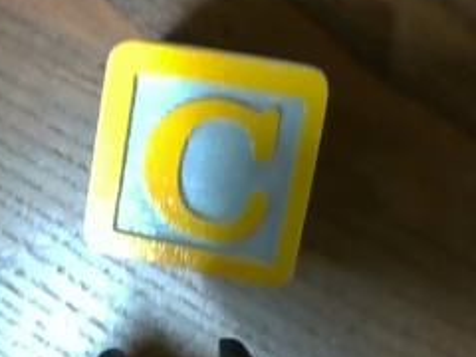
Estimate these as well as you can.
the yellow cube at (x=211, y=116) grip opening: 3.0 cm
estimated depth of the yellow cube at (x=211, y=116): 8.8 cm
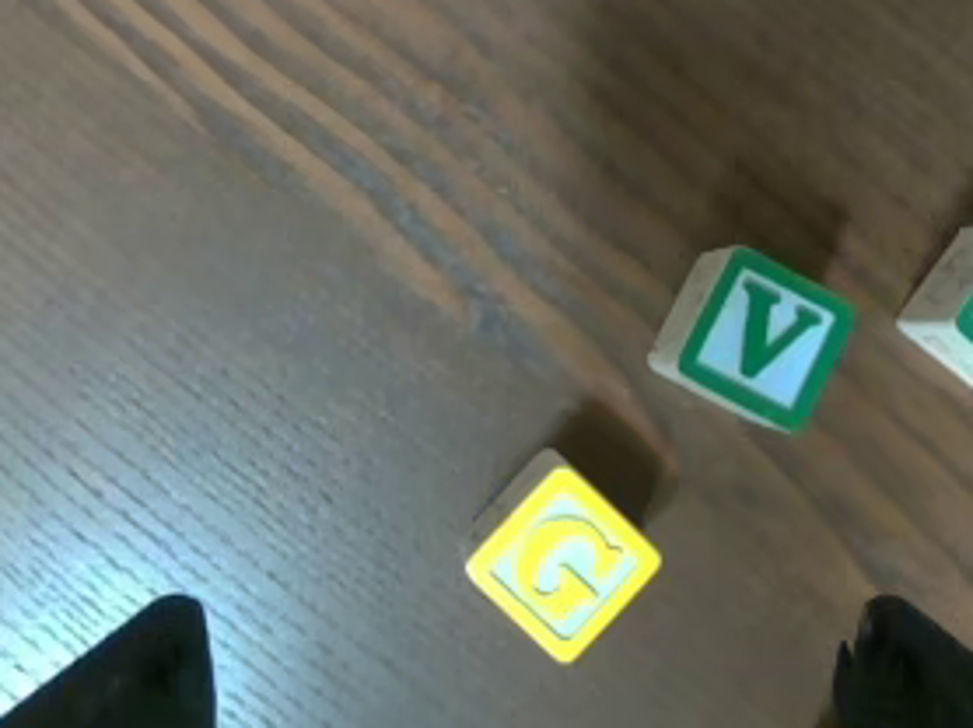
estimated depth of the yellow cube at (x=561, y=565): 23.2 cm
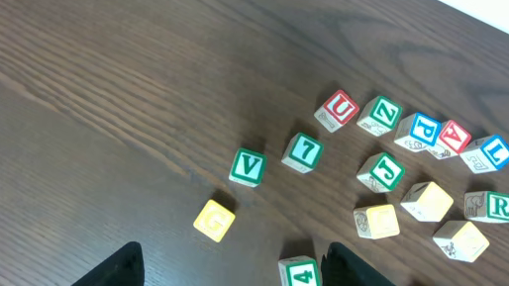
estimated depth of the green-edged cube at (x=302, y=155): 32.5 cm
